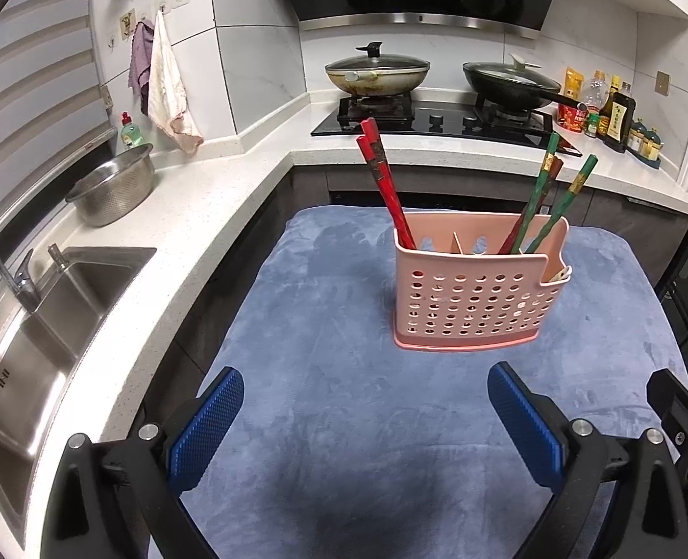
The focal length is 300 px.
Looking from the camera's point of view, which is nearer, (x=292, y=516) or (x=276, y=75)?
(x=292, y=516)

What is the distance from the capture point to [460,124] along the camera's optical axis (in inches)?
28.61

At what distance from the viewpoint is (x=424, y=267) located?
247 mm

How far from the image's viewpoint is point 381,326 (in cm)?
36.4

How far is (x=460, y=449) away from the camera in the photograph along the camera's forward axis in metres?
0.245

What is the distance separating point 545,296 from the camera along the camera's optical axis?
0.258 meters

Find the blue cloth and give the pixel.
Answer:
[313, 401]

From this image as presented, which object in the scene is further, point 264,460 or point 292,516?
point 264,460

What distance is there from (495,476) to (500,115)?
0.927 meters

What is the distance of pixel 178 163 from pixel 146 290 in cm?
55.0

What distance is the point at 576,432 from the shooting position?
0.186 ft

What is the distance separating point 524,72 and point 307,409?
38.72 inches

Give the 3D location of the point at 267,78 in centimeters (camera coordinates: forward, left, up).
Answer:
(75.2, 24.4, 61.2)

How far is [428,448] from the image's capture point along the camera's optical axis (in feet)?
0.831

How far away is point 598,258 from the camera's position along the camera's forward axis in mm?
391

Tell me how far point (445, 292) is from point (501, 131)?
27.27 inches

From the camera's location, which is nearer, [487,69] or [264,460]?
[264,460]

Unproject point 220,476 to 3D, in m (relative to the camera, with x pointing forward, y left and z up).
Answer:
(0.249, 0.133, -0.206)
